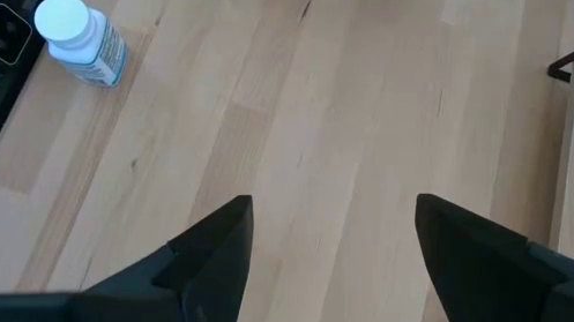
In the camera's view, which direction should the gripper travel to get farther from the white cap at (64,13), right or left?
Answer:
Right
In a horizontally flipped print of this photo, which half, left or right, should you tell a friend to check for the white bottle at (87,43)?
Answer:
Right
